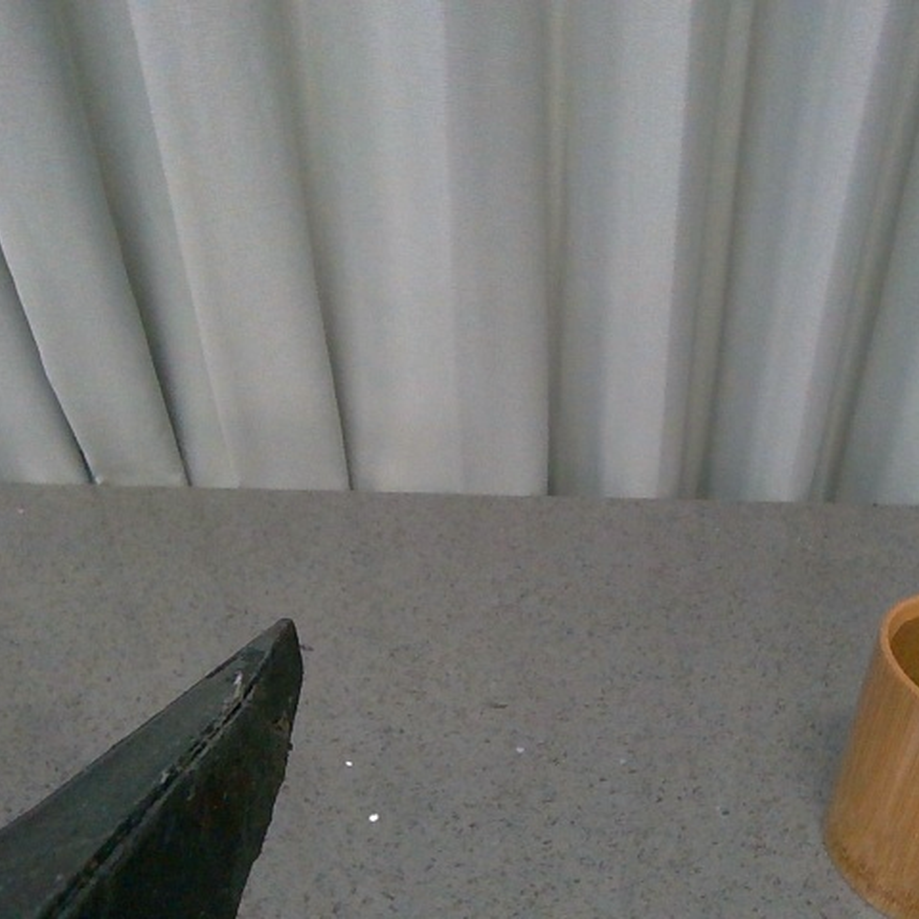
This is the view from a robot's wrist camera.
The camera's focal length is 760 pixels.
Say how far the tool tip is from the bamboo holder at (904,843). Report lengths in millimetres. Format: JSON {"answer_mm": 299}
